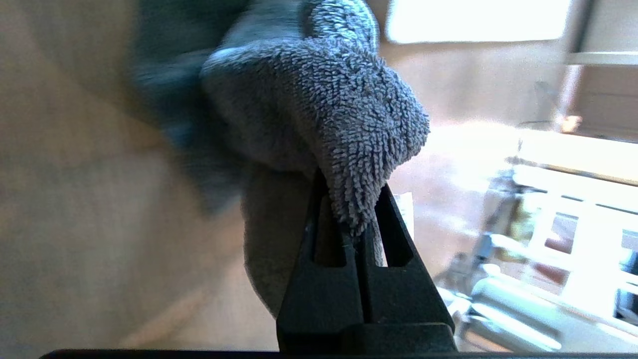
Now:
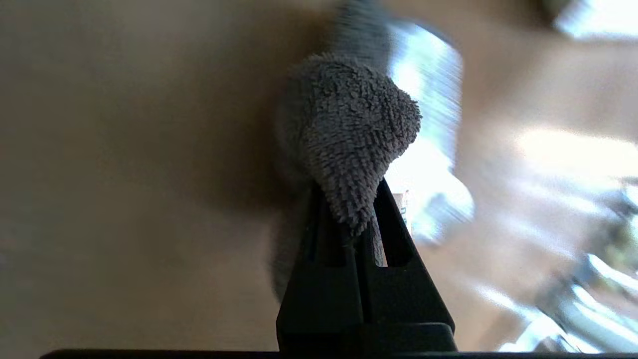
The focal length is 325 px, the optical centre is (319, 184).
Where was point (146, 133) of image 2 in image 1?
out of view
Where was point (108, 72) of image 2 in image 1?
out of view
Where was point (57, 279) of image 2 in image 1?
out of view
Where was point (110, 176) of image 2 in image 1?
out of view
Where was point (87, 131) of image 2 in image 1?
out of view
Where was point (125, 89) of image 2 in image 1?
out of view
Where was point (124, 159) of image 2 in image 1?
out of view
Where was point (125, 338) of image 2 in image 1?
out of view
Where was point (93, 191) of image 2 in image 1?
out of view
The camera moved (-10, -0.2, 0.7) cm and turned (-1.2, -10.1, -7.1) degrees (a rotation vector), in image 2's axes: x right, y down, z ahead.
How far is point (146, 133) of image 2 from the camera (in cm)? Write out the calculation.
Match in image 1: out of view, so can't triangulate
Depth ≈ 13.9 cm
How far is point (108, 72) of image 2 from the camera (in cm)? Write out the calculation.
Match in image 1: out of view, so can't triangulate
Depth ≈ 12.5 cm
